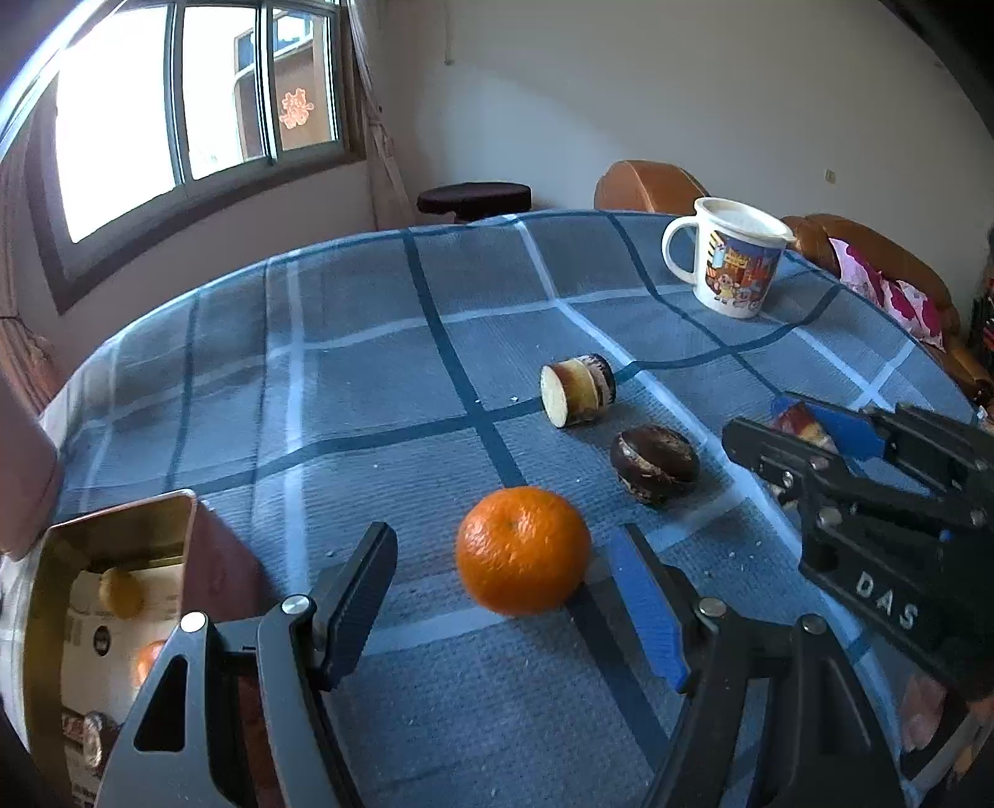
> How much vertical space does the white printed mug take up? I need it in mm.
It's 93 millimetres tall.
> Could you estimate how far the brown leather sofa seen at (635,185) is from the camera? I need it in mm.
The camera is 1082 millimetres from the brown leather sofa seen at (635,185).
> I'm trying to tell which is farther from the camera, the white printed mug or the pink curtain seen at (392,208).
That would be the pink curtain.
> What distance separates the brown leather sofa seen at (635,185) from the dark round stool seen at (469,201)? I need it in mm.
roughly 922 millimetres
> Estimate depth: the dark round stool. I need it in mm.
The depth is 1688 millimetres.
